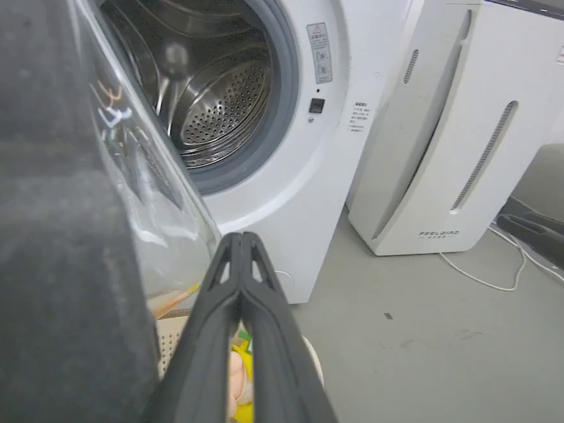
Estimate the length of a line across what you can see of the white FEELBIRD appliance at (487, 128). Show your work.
True span ≈ 41.0 cm
Edge pixels: (394, 90), (538, 150)
Apparent span = √((538 - 394)² + (150 - 90)²) = 156 px
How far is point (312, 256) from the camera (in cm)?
66.4
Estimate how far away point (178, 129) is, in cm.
84.1
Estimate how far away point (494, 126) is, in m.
0.735
